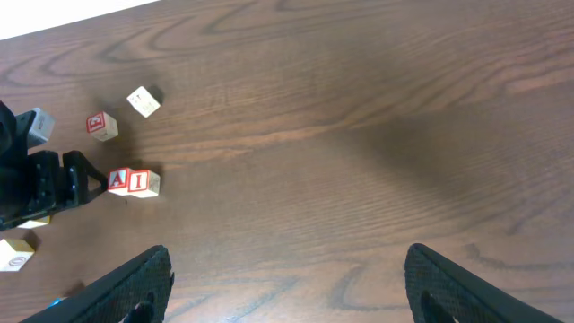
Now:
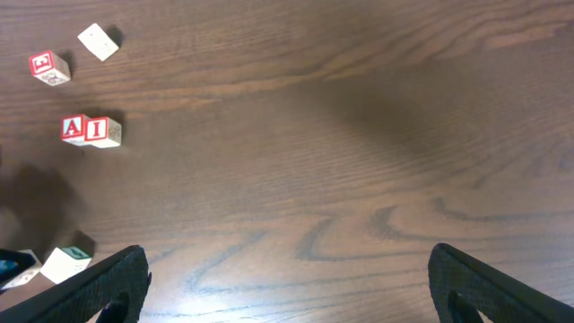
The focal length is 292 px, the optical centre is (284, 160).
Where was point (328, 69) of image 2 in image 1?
[353, 118]
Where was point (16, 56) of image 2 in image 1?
[73, 116]
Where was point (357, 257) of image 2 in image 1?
[391, 306]
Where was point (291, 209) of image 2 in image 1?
[322, 256]
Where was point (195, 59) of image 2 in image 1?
[227, 113]
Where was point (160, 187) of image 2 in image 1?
[196, 235]
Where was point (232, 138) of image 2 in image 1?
[263, 187]
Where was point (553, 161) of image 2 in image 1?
out of view
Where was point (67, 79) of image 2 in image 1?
[115, 135]
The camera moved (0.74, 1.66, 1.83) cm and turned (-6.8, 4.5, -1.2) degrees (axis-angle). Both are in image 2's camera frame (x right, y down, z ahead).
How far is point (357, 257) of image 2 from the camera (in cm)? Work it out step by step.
In image 1: (391, 306)
Lens distortion: small
Corrected for the turn = (391, 306) rotated by (6.8, -4.5, 1.2) degrees = (359, 264)
Shift in y = 264 - 257 = 7 px, too small to triangulate
Depth: about 34.3 cm
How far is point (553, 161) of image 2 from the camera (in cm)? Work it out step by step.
In image 1: out of view, so can't triangulate
Depth: about 35.8 cm
